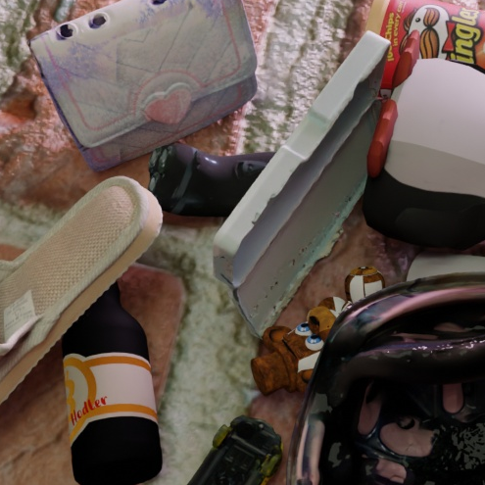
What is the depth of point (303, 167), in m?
0.62
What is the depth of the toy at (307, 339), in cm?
62.9
